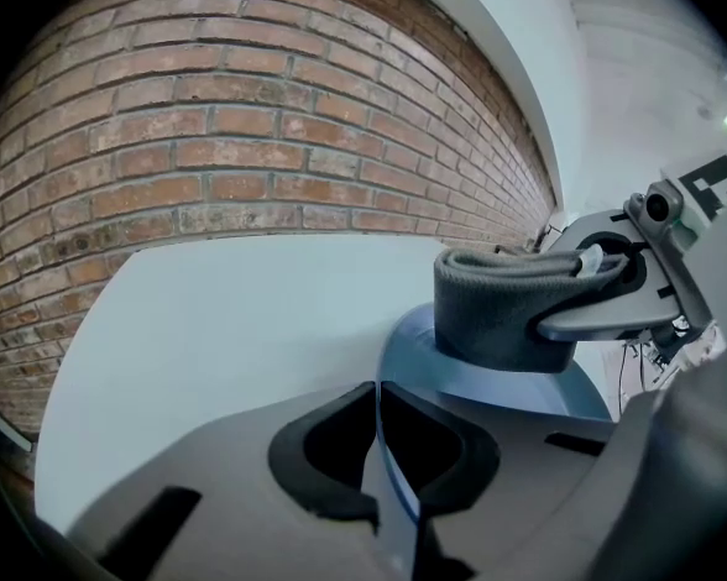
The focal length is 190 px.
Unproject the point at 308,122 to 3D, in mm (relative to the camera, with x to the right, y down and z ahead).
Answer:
(-110, -320, 282)

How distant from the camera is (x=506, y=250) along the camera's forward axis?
1.019 m

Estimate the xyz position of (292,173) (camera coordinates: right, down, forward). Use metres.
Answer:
(-0.143, -0.231, 0.327)

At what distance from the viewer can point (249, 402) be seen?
4.48 inches

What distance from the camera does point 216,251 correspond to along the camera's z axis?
276mm

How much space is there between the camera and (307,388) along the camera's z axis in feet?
0.441

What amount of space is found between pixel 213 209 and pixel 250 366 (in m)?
0.320

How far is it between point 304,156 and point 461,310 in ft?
1.296

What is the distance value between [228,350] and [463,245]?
933mm

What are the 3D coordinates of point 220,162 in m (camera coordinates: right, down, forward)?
(-0.254, -0.224, 0.248)

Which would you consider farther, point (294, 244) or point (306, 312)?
point (294, 244)

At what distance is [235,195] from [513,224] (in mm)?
1525

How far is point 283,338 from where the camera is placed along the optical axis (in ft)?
0.558

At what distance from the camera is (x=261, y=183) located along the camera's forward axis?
307 mm

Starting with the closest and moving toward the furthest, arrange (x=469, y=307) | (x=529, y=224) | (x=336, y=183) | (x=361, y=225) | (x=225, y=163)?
(x=469, y=307) → (x=225, y=163) → (x=336, y=183) → (x=361, y=225) → (x=529, y=224)

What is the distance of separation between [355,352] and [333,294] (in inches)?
3.70

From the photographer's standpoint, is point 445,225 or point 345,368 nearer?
point 345,368

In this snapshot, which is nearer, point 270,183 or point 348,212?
point 270,183

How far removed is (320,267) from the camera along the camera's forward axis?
296 millimetres

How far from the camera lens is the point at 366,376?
6.05 inches

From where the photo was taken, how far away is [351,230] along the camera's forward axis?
1.542ft

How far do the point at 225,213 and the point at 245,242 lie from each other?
2.80 inches

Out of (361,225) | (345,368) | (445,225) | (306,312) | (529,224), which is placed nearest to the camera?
(345,368)
